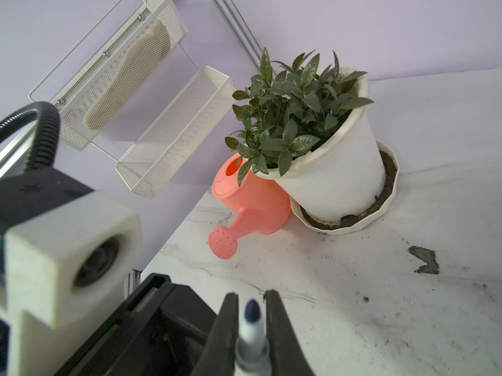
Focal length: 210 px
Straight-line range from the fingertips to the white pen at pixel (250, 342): 2.5cm.
